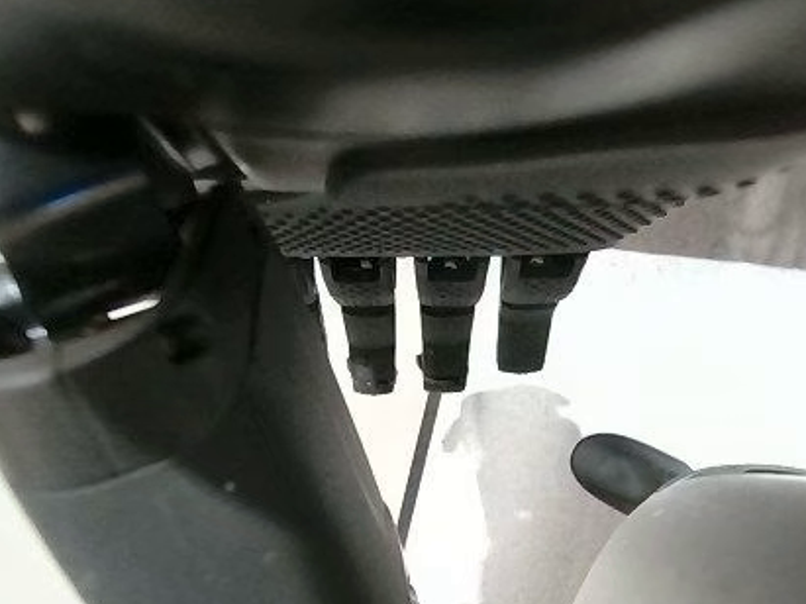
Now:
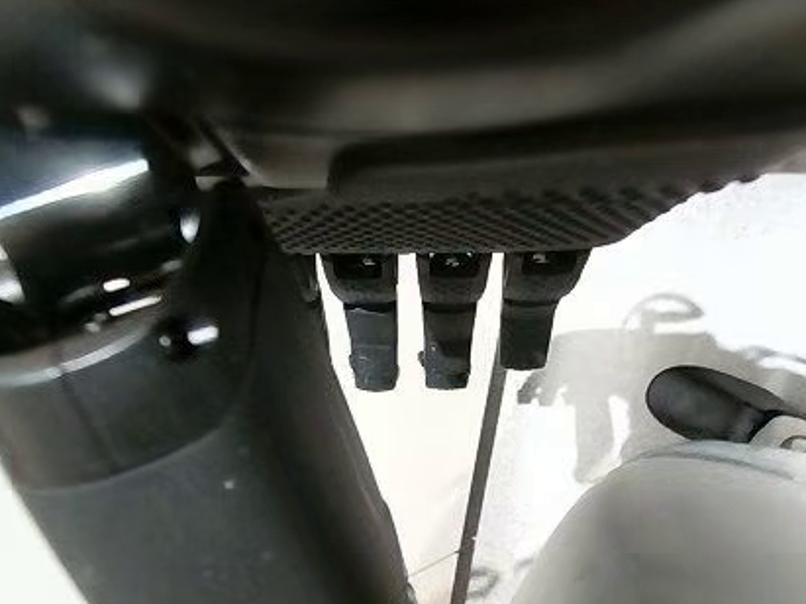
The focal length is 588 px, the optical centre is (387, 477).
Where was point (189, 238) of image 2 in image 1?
on the gripper
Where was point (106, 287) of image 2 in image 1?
moved
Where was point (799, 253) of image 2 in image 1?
[710, 336]
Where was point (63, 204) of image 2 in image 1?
moved
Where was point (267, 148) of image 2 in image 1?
on the gripper
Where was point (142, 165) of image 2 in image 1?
moved
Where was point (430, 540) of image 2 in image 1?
hidden
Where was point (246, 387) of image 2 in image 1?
on the gripper
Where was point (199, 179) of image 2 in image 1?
on the gripper
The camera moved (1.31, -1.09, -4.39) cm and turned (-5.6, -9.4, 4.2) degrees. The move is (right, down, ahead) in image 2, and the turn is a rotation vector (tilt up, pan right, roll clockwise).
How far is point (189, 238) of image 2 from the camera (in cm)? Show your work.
In image 1: it moves with the camera, so can't triangulate
Estimated depth ≈ 5.4 cm
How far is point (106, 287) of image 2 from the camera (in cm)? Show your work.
In image 1: it moved, so can't triangulate
Estimated depth ≈ 5.8 cm
